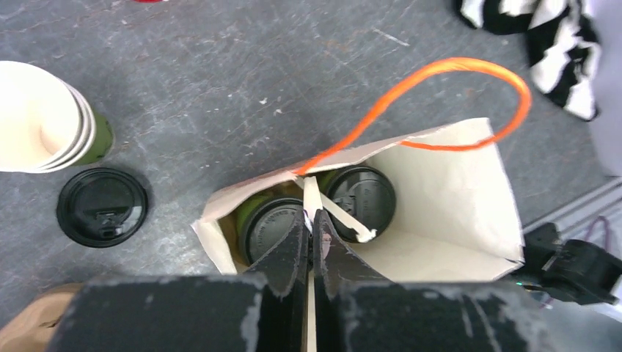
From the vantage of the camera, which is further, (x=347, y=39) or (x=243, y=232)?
(x=347, y=39)

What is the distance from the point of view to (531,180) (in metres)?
0.583

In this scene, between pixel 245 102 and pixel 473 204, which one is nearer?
pixel 473 204

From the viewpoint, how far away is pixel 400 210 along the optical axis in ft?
1.213

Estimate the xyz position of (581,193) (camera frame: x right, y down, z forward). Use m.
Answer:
(0.523, 0.033, 0.619)

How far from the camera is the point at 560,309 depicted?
0.601m

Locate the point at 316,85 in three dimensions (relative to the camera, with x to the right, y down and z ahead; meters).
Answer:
(0.000, -0.135, 0.468)

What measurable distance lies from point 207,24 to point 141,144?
0.597 feet

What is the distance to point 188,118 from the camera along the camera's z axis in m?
0.419

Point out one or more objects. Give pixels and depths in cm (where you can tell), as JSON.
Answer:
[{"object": "bag", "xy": [455, 191], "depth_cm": 27.3}, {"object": "white stick", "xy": [312, 192]}]

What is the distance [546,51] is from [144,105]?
2.153 feet

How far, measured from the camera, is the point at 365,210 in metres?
0.355

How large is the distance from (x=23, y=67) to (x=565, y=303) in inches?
33.97

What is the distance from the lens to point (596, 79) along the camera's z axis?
0.623m

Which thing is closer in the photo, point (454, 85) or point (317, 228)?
point (317, 228)

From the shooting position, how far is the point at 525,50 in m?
0.578

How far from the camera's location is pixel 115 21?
15.56 inches

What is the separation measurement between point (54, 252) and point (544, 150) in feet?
2.584
